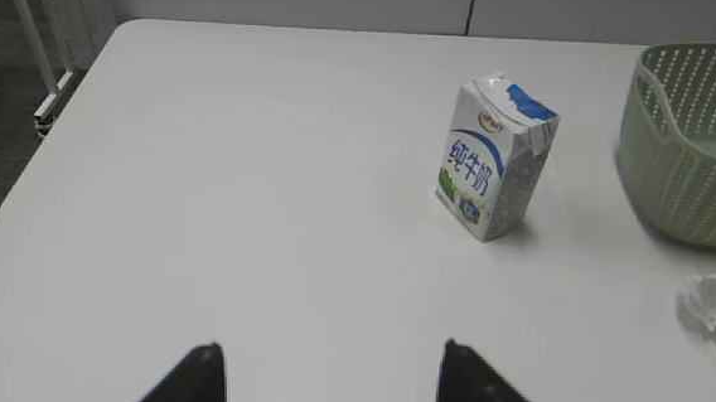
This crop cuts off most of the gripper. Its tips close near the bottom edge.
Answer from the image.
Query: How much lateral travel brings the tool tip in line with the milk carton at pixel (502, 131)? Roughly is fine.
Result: It comes to 120 millimeters right.
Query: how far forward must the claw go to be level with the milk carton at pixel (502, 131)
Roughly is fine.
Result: The milk carton at pixel (502, 131) is 317 millimeters ahead.
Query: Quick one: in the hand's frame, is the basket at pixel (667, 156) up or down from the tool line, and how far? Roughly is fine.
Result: The gripper's vertical error to the basket at pixel (667, 156), expressed in its own frame, is 35 millimeters down.
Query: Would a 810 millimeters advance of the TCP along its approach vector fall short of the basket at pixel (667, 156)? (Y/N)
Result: N
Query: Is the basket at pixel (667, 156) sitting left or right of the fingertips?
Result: My answer: right.
